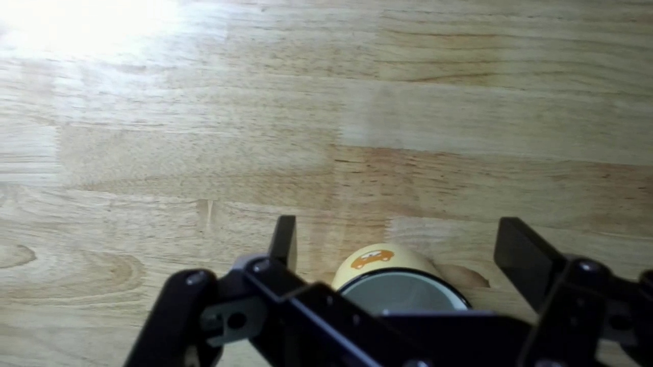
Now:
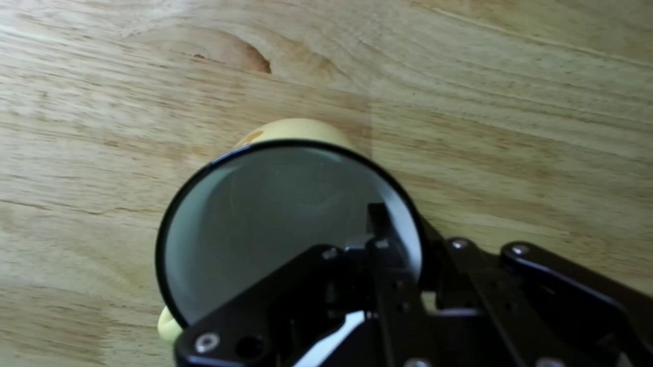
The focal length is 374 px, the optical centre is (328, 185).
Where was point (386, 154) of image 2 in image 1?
hidden
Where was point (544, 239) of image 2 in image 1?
out of view
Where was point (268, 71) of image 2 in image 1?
[487, 286]
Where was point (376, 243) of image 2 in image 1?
on the gripper
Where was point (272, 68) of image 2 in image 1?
[490, 284]
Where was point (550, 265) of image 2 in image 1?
on the gripper
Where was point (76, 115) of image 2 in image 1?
hidden
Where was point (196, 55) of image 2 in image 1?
hidden
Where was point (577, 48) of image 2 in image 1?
out of view
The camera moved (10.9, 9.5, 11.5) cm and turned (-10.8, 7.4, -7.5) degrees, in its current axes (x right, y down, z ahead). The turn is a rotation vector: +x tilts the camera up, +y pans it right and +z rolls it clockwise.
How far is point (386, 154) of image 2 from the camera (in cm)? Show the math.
Match in image 1: hidden, so can't triangulate
Depth by eye ≈ 21.3 cm
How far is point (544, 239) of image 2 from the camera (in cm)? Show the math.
Match in image 1: out of view, so can't triangulate
Depth by eye ≈ 23.0 cm
